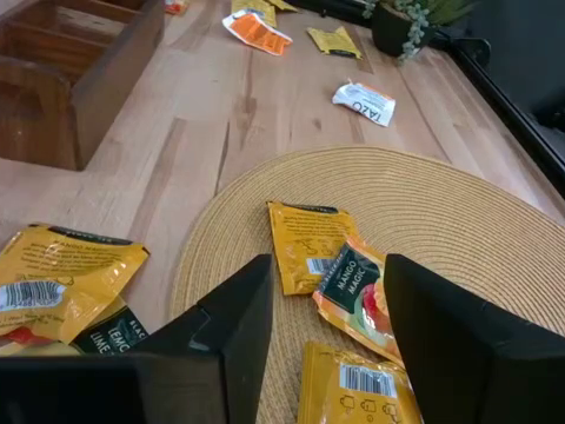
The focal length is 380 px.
I want to know how far the point at (364, 84) is from the camera. Measure in inches. Answer: Roughly 18.5 inches from the viewpoint.
I want to know how far the point at (500, 236) is from the camera. Measure in inches. Answer: Roughly 12.3 inches from the viewpoint.
I want to know how far the point at (200, 330) is from the camera. Measure in inches. Answer: Roughly 2.5 inches from the viewpoint.
I want to know how far the point at (323, 97) is from the camera. Measure in inches. Answer: Roughly 16.4 inches from the viewpoint.
I want to know how far the point at (351, 171) is from the camera. Measure in inches. Answer: Roughly 12.8 inches from the viewpoint.
I want to know how far the point at (33, 87) is from the camera. Measure in inches. Answer: Roughly 8.3 inches from the viewpoint.
